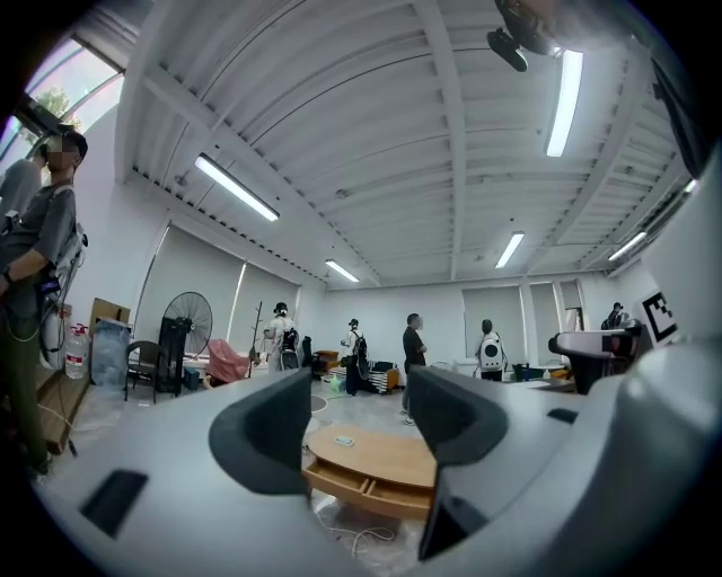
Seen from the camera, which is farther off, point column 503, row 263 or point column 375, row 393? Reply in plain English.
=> Point column 375, row 393 is further.
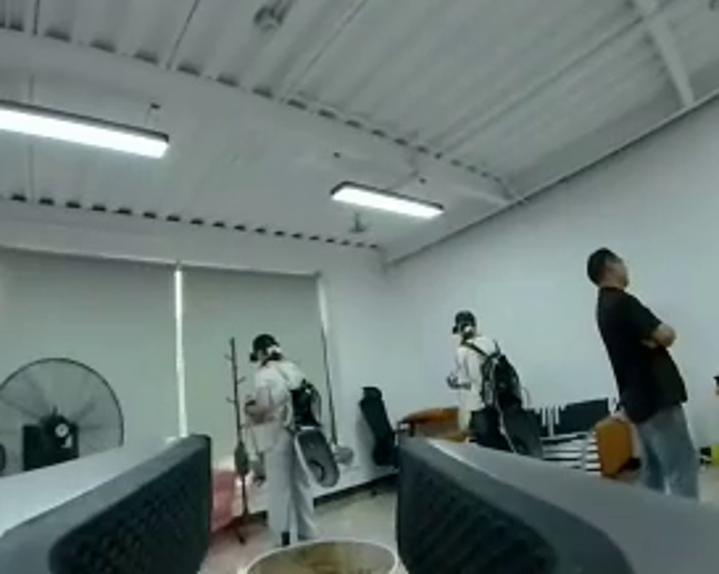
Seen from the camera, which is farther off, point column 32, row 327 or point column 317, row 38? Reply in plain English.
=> Point column 32, row 327 is further.
